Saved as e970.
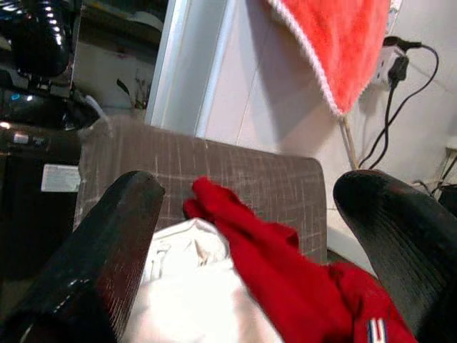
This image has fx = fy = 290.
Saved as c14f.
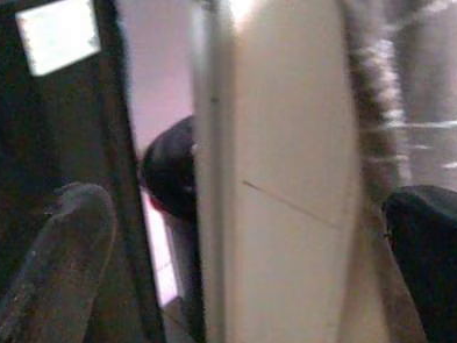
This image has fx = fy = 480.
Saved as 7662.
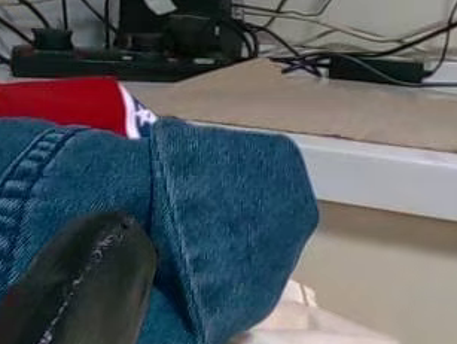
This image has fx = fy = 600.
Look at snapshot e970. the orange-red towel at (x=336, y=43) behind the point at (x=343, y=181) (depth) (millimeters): 268
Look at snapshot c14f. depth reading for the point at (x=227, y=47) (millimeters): 473
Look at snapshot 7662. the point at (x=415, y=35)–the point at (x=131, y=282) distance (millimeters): 818
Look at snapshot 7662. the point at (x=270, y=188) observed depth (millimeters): 173
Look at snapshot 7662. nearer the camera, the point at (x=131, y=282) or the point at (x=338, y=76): point at (x=131, y=282)
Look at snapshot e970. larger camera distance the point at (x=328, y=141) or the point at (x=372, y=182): point at (x=328, y=141)
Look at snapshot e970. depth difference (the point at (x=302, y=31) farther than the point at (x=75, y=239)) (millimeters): 281
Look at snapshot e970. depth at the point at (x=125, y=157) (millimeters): 302
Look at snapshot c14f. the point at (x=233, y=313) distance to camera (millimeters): 726
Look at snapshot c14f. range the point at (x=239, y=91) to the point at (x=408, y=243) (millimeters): 412
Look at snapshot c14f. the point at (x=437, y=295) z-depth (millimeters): 86
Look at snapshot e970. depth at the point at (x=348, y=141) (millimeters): 570
